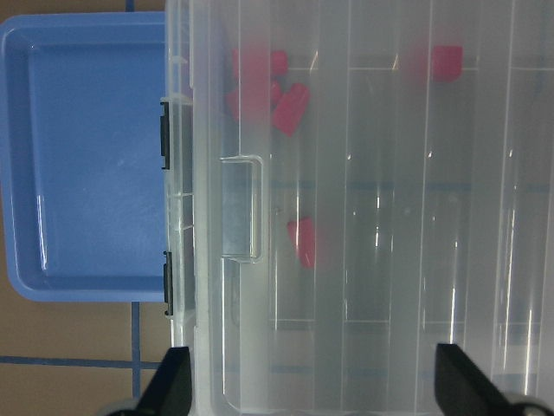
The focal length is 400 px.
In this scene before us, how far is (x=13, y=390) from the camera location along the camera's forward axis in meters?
0.525

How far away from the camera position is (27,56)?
47.4cm

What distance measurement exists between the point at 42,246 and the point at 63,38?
0.250 meters

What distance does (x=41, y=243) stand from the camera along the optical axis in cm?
49.8

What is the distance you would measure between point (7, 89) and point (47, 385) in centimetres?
37.2

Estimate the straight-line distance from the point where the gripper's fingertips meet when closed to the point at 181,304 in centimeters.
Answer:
17.4

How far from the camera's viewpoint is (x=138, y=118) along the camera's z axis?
481 millimetres

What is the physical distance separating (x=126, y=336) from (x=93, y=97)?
11.74 inches

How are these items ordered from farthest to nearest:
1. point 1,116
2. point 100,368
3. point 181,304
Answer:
point 100,368
point 1,116
point 181,304

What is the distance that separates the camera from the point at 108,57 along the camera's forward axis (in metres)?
0.474

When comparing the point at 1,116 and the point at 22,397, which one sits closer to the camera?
the point at 1,116

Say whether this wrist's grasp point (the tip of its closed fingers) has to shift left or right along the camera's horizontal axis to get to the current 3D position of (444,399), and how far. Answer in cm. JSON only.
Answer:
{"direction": "right", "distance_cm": 4.4}

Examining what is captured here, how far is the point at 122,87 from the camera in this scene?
47.7 cm

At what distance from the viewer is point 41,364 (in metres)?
0.519

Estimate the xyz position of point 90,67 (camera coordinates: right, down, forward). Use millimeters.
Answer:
(-224, -169, 476)

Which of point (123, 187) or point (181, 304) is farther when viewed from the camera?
point (123, 187)

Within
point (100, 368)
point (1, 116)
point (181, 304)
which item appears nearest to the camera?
point (181, 304)

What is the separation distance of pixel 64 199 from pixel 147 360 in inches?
8.96

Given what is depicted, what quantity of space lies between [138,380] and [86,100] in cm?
35.6

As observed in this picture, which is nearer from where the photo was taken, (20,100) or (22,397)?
(20,100)

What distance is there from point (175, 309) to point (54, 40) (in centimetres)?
36.2

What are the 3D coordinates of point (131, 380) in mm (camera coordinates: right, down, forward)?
(-191, 219, 517)

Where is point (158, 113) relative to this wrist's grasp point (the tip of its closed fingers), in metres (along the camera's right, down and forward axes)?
(-0.156, -0.173, 0.319)

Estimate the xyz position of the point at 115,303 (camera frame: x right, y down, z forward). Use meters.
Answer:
(-0.206, 0.118, 0.505)

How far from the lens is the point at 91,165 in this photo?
1.601 ft

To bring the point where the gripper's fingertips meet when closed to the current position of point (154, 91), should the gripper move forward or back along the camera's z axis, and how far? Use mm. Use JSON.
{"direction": "forward", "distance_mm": 317}

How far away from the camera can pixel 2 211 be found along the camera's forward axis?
0.496m
